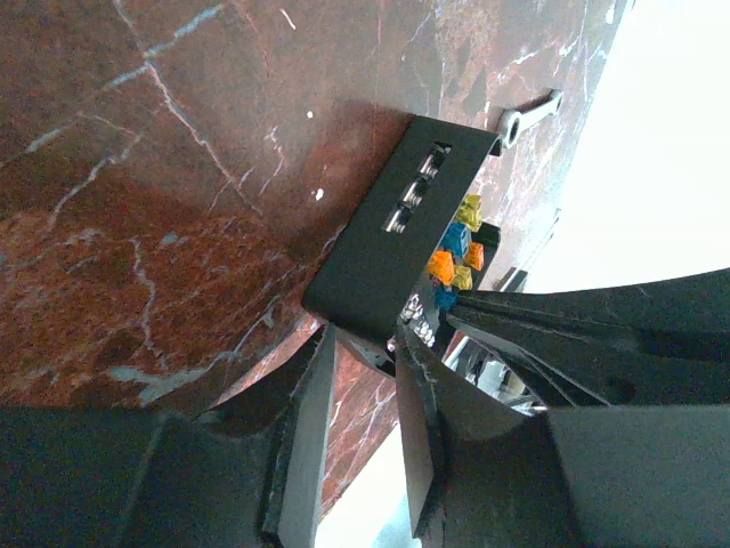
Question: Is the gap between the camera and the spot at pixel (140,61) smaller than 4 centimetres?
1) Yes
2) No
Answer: 2) No

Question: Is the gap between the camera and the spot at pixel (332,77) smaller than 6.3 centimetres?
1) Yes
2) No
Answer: 2) No

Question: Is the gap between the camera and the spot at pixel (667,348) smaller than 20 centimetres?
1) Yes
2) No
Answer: 1) Yes

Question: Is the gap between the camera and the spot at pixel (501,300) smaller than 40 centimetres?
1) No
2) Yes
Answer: 2) Yes

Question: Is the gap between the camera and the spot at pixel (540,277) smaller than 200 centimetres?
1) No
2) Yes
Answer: 2) Yes

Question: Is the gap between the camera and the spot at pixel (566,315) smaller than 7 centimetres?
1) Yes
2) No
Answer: 2) No

